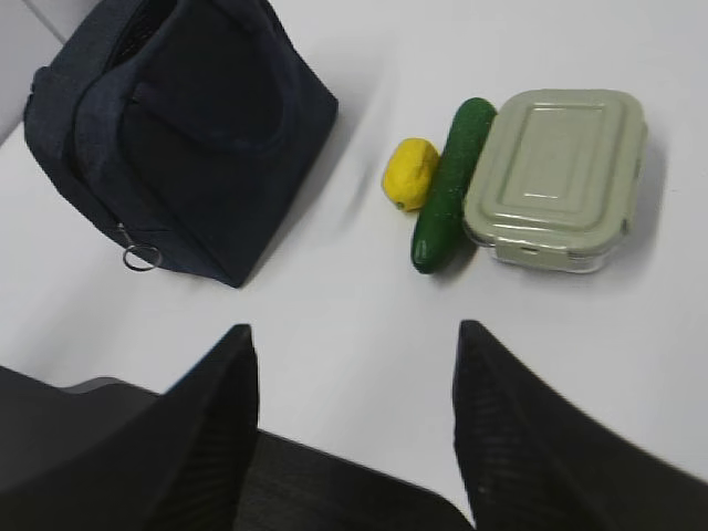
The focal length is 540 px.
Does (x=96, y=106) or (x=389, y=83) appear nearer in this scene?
(x=96, y=106)

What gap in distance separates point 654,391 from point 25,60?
0.942 metres

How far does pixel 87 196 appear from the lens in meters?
0.415

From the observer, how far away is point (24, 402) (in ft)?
1.634

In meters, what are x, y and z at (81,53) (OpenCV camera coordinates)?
(-0.205, -0.143, 0.408)

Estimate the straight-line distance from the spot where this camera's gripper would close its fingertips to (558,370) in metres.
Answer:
0.263

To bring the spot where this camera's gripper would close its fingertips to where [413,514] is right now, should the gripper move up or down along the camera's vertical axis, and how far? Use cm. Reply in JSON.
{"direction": "down", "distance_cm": 13.5}

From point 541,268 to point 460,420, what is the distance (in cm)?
26.8

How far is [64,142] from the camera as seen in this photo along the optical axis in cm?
37.9

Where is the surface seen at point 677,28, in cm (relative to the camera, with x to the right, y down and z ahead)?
(27.6, -18.7, 47.1)

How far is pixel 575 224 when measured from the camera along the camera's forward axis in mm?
332

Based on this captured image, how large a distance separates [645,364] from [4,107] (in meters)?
0.909

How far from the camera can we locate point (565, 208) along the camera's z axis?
0.341m

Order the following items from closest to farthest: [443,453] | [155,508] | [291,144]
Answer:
[155,508] < [443,453] < [291,144]

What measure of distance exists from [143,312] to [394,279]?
0.246 m

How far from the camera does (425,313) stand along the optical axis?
0.402m

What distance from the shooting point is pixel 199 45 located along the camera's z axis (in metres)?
0.395

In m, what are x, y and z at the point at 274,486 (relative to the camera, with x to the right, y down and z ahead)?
(-0.055, 0.162, 0.367)

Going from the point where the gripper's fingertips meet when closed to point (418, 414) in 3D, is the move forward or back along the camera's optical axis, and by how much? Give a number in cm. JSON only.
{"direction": "forward", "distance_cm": 24.1}

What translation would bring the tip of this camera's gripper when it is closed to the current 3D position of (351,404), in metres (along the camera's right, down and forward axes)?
(-0.003, 0.087, 0.263)

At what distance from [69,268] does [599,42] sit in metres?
0.577

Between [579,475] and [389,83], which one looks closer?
[579,475]

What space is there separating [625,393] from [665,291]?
7.3cm

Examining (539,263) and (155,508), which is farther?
(539,263)

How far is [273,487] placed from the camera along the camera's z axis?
36.7 cm

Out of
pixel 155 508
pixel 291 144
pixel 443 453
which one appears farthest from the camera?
pixel 291 144

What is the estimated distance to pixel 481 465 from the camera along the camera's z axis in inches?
3.81
